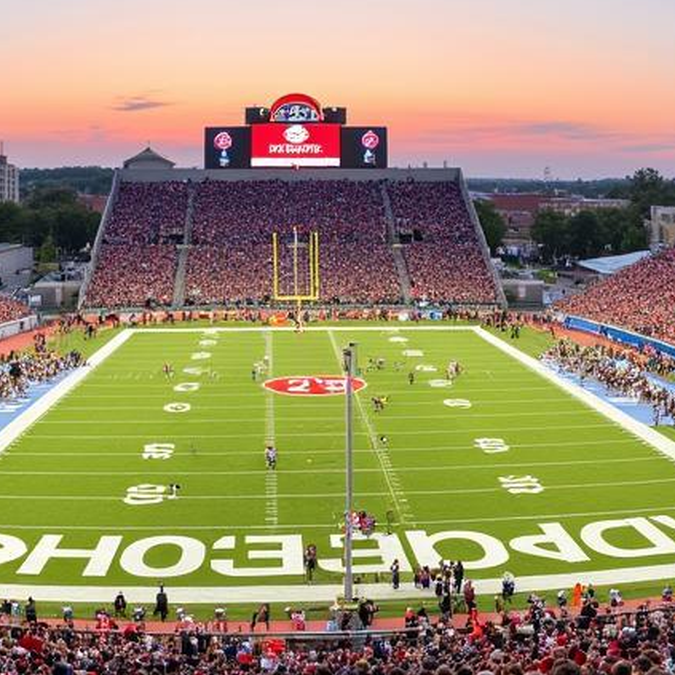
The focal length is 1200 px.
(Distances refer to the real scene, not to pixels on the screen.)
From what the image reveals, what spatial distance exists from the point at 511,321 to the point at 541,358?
16.1 metres

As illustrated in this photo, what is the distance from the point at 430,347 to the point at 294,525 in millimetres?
33300

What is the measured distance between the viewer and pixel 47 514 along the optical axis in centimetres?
3141

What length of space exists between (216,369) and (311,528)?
26254 millimetres

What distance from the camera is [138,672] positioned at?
1619 cm

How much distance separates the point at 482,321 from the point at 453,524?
1821 inches

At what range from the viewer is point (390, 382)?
170 ft

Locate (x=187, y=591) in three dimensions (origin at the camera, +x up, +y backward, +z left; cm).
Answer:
(-548, -2589, 323)

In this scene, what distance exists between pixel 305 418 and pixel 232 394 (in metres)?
5.89

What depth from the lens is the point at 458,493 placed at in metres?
33.5

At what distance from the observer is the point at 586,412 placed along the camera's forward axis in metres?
44.9

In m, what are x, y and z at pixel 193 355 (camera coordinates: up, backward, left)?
(-0.91, -60.93, 7.26)

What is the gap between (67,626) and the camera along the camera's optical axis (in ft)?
71.7

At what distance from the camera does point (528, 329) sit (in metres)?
72.2

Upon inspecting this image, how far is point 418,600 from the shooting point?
25436 millimetres

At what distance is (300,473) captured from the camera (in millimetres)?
35942

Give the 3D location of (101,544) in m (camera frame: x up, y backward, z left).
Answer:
(-4.99, -28.89, 5.67)

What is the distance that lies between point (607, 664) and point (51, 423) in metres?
32.6
